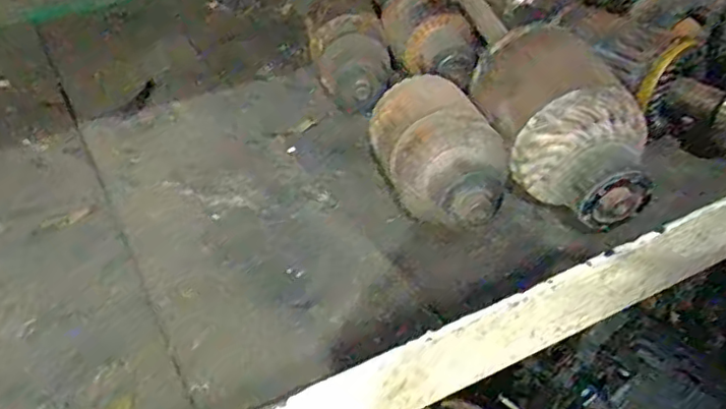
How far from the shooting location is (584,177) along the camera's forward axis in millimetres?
270

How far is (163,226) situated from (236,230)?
35mm

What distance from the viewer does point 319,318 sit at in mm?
256

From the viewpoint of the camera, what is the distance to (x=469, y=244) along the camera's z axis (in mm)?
274

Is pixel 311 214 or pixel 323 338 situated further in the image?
pixel 311 214

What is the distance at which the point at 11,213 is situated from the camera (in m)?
0.32

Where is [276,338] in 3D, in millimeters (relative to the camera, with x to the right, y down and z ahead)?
(-33, 51, 251)

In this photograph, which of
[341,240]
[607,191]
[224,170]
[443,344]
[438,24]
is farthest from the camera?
[438,24]

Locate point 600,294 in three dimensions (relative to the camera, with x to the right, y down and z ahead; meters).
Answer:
(0.095, 0.036, 0.265)

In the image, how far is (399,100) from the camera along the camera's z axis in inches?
11.80

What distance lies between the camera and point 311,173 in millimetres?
337

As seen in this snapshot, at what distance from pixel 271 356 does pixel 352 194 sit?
0.10 m

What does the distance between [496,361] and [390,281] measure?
0.05 metres

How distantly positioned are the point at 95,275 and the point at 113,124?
0.14 metres

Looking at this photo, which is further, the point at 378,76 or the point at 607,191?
the point at 378,76

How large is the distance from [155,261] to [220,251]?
0.03 metres

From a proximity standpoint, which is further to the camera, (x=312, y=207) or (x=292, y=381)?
(x=312, y=207)

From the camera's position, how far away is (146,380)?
0.770ft

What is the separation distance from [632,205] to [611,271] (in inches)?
1.15

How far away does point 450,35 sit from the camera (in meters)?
0.37

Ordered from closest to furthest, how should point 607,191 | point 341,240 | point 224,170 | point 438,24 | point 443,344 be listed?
point 443,344, point 607,191, point 341,240, point 224,170, point 438,24

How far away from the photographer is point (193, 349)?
245 millimetres

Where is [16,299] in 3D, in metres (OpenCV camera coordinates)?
(-0.142, 0.039, 0.273)
